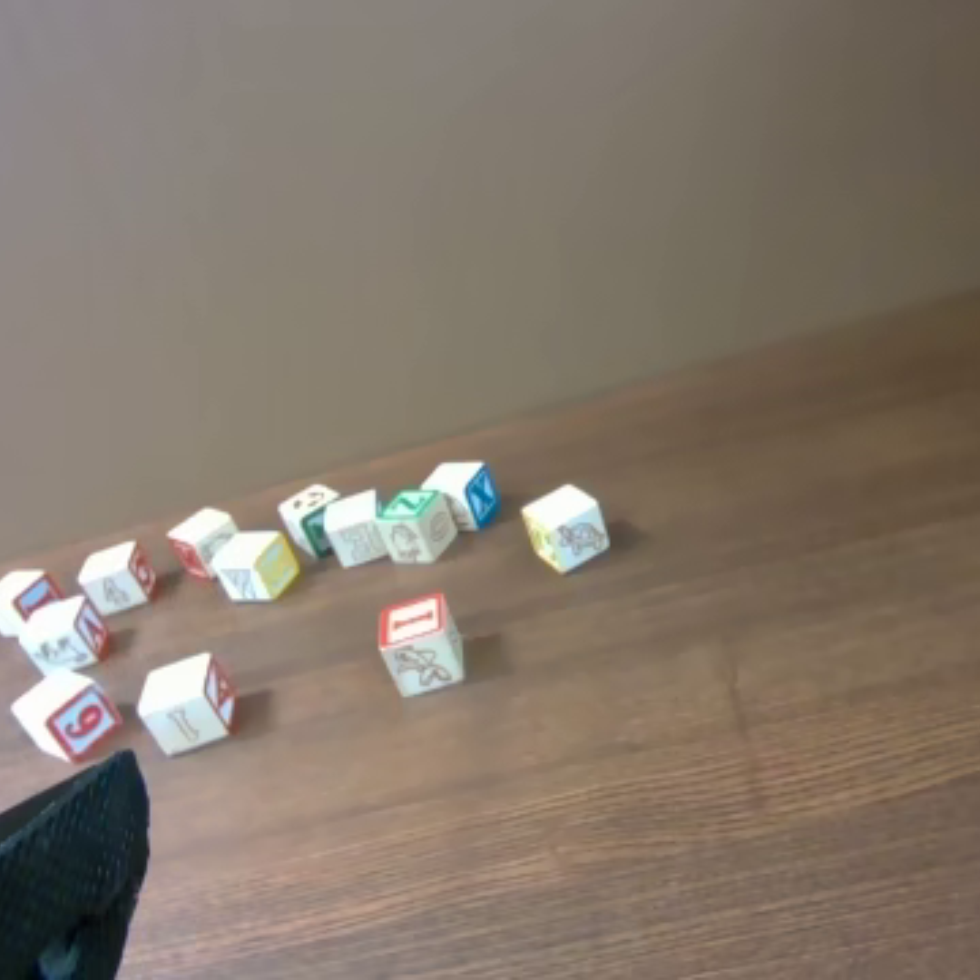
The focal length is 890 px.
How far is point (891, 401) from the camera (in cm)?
52.0
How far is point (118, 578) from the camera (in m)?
0.527
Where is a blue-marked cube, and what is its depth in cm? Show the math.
Position in the image: (458, 480)
Edges: (443, 463), (491, 518)
Size in pixels = sqrt((491 - 443)^2 + (518 - 463)^2) = 73 px
Real size: about 4.3 cm
Depth = focal length * real size / size in pixels = 890 * 4.3 / 73 = 52.4 cm
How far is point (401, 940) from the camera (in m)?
0.292
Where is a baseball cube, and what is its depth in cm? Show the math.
Position in the image: (186, 709)
Edges: (173, 665), (202, 744)
Size in pixels = sqrt((202 - 173)^2 + (744 - 665)^2) = 84 px
Real size: about 3.9 cm
Depth = focal length * real size / size in pixels = 890 * 3.9 / 84 = 41.3 cm
